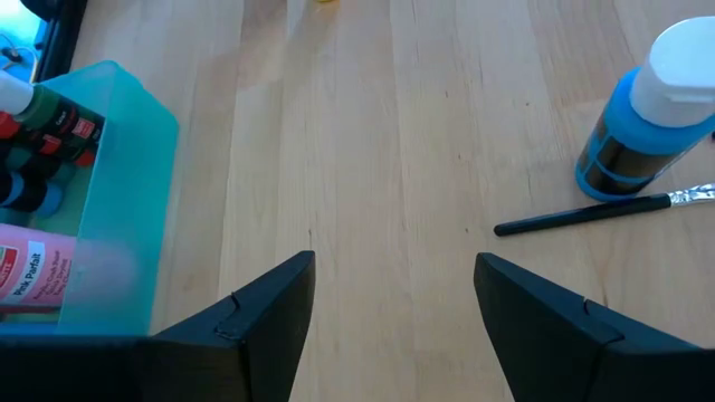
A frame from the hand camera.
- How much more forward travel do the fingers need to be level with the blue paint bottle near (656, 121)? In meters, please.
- 0.028m.
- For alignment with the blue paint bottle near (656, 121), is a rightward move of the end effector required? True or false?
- true
